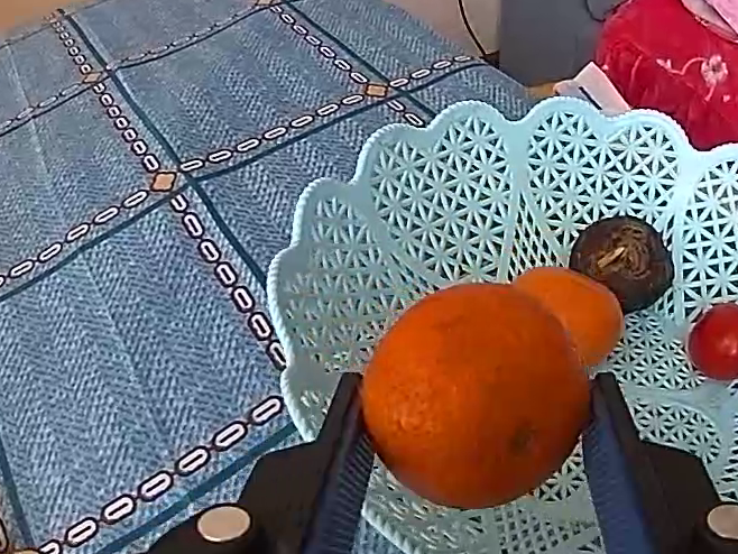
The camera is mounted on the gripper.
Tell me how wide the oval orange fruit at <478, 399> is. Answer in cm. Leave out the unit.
3.5
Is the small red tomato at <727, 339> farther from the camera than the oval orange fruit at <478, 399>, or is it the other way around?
small red tomato
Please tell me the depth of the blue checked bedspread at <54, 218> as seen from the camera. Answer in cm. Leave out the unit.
27.8
